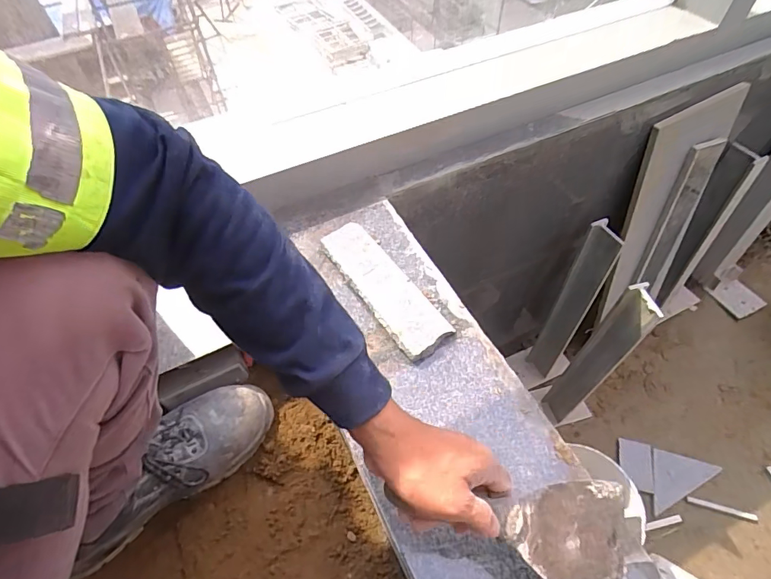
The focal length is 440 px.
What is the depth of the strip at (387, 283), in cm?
60.6
